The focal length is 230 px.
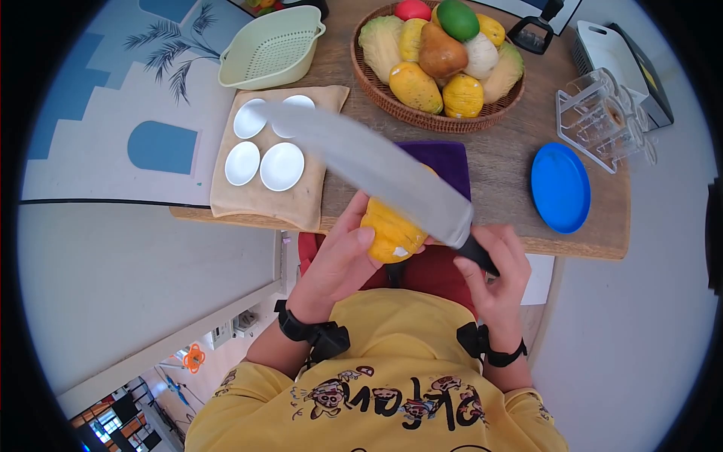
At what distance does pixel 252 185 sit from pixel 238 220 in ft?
0.279

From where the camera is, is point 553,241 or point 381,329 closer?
point 381,329

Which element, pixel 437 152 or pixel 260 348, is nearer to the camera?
pixel 260 348

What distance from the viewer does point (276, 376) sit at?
0.238 m

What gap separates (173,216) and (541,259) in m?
1.488

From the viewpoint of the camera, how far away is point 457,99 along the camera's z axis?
291mm

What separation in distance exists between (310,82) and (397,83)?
0.220 m

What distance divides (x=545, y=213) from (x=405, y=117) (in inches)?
12.33

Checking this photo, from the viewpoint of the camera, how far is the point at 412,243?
194mm

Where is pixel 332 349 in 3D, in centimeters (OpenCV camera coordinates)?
(-4.5, 13.4, 25.1)

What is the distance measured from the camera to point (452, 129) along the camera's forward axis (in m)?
0.352

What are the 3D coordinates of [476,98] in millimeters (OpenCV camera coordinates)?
(161, -211, 282)

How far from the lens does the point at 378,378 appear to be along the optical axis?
232 millimetres

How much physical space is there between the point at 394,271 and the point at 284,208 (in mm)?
286

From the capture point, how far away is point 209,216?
0.426 m

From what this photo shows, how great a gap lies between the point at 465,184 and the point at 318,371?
357 millimetres

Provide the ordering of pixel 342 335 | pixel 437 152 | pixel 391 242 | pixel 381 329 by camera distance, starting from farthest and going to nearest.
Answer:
pixel 437 152
pixel 381 329
pixel 342 335
pixel 391 242

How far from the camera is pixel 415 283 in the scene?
1.567ft

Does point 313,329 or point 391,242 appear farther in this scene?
point 313,329

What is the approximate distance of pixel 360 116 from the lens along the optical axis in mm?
388

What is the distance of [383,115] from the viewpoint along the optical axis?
0.381 meters

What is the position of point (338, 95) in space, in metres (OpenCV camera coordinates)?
(-0.059, -0.257, 0.361)

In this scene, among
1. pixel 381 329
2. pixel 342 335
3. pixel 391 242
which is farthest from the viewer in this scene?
pixel 381 329
